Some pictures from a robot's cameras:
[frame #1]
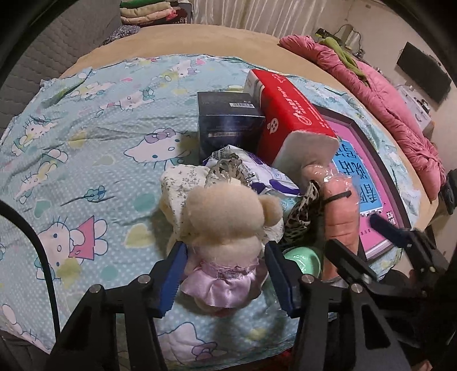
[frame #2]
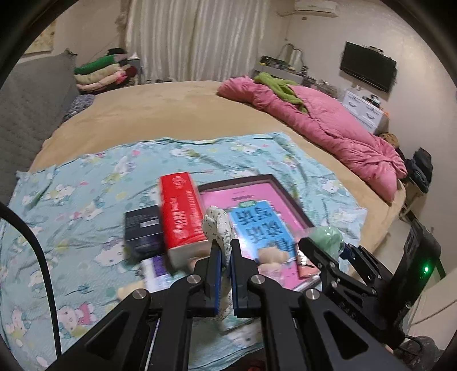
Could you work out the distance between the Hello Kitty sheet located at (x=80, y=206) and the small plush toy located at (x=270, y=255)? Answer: 18.8 inches
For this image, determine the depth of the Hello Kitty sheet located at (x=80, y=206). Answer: 13.6 inches
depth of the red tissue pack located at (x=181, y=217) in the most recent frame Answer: 11.1 inches
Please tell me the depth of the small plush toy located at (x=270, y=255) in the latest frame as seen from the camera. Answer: 11.7 inches
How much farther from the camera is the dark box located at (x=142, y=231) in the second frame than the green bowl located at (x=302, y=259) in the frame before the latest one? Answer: 5.8 inches
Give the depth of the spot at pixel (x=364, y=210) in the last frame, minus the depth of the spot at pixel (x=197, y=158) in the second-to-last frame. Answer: 9.0 inches
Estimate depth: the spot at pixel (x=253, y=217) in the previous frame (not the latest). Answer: 3.9 inches
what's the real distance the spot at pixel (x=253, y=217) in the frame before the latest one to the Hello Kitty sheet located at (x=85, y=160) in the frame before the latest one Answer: 9.1 inches
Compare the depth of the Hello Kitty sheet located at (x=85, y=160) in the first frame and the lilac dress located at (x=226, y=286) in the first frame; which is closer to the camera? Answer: The lilac dress
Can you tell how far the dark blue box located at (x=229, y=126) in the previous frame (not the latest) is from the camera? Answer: 7.2 inches
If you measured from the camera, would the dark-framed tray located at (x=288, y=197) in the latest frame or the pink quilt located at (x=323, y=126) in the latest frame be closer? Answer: The dark-framed tray
